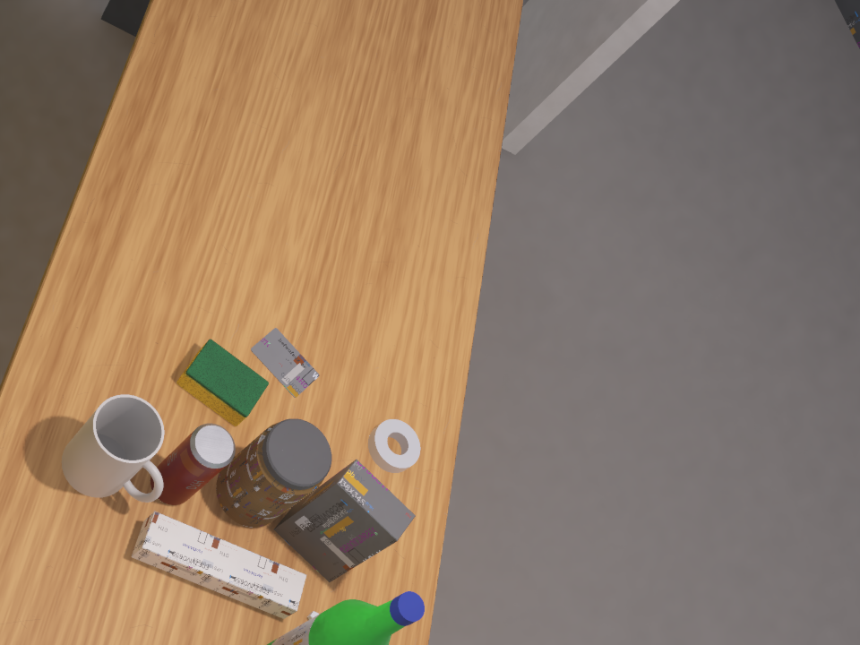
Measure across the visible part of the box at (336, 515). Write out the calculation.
Actual size ≈ 10.2 cm
Edge pixels: (312, 491), (376, 553)
Apparent size = sqrt((376 - 312)^2 + (553 - 491)^2) = 89 px
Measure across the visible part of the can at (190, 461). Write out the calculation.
Actual size ≈ 5.1 cm
Edge pixels: (177, 447), (208, 481)
Apparent size = sqrt((208 - 177)^2 + (481 - 447)^2) = 46 px
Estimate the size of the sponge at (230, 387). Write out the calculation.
Actual size ≈ 9.2 cm
Edge pixels: (192, 360), (254, 405)
Apparent size = sqrt((254 - 192)^2 + (405 - 360)^2) = 77 px
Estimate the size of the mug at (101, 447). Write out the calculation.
Actual size ≈ 10.8 cm
Edge pixels: (66, 447), (159, 448)
Apparent size = sqrt((159 - 66)^2 + (448 - 447)^2) = 93 px
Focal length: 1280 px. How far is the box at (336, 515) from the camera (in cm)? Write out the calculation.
Depth = focal length * actual size / apparent size = 1280 * 10.2 / 89 = 146.7 cm
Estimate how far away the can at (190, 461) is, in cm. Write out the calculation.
Depth = focal length * actual size / apparent size = 1280 * 5.1 / 46 = 141.9 cm
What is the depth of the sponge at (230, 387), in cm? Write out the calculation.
Depth = focal length * actual size / apparent size = 1280 * 9.2 / 77 = 152.9 cm
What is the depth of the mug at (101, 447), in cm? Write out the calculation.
Depth = focal length * actual size / apparent size = 1280 * 10.8 / 93 = 148.6 cm
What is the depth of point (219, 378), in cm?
156.3
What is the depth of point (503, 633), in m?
2.591
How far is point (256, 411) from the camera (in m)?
1.614
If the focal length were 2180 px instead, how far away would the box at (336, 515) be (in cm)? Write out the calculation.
Depth = focal length * actual size / apparent size = 2180 * 10.2 / 89 = 249.8 cm
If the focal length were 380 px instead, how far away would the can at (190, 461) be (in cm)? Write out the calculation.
Depth = focal length * actual size / apparent size = 380 * 5.1 / 46 = 42.1 cm
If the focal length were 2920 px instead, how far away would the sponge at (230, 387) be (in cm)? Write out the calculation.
Depth = focal length * actual size / apparent size = 2920 * 9.2 / 77 = 348.9 cm
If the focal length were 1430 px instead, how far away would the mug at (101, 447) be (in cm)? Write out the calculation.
Depth = focal length * actual size / apparent size = 1430 * 10.8 / 93 = 166.1 cm
